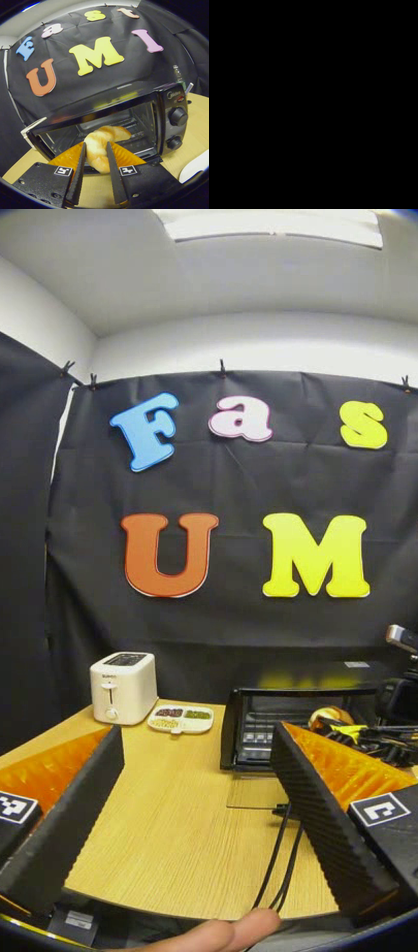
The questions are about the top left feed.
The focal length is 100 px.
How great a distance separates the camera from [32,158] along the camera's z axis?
29.5 cm

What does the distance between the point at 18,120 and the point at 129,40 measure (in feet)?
4.273

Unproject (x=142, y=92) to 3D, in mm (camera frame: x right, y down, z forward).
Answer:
(65, -24, 151)

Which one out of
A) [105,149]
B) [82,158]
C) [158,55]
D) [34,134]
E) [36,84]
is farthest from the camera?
[36,84]

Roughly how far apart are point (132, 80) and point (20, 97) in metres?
1.025

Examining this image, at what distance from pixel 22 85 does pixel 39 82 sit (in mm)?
257

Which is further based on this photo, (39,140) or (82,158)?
(39,140)

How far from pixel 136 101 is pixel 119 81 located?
0.512m

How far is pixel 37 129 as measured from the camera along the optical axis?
0.151m

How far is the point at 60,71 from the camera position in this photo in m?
0.604

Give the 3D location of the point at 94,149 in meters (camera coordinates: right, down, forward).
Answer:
(-0.013, 0.073, 0.118)

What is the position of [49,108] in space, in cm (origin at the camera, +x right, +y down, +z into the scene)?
(-44.7, 3.7, 65.8)

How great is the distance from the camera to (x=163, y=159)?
0.168m

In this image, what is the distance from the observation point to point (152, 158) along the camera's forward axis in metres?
0.169

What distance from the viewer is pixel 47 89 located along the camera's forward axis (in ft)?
2.067

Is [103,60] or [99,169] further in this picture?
[103,60]

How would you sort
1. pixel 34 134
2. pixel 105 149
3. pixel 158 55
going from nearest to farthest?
pixel 105 149 → pixel 34 134 → pixel 158 55

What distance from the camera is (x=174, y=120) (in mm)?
132

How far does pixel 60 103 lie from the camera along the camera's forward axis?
25.61 inches

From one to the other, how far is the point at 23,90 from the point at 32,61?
0.338m

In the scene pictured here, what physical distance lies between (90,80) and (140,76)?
35.0 centimetres

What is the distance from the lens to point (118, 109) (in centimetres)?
13.4

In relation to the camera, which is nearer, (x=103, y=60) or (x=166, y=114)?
(x=166, y=114)
